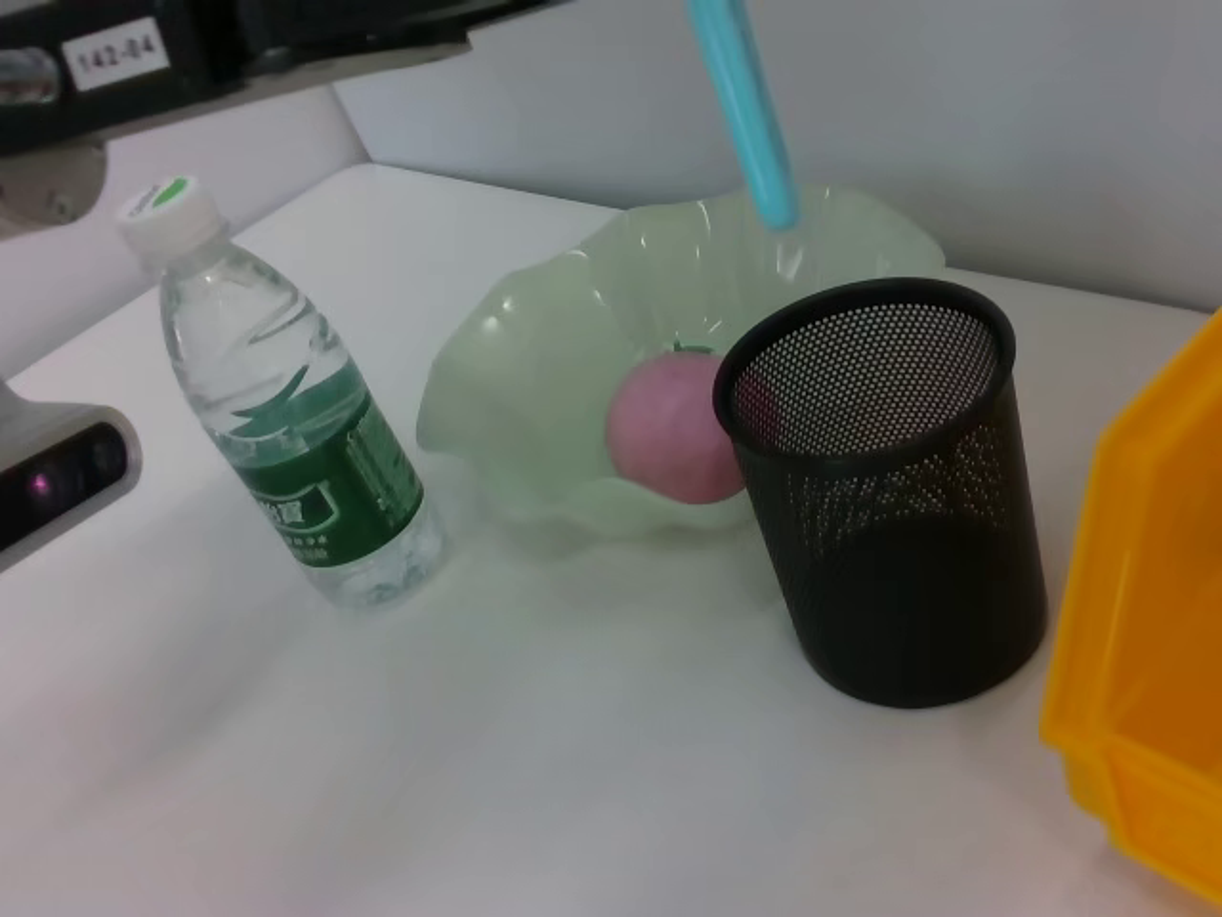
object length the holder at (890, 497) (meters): 0.129
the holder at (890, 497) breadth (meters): 0.075
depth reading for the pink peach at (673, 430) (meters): 0.417
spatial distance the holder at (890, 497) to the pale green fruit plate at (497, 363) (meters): 0.254
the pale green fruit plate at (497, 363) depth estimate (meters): 0.515
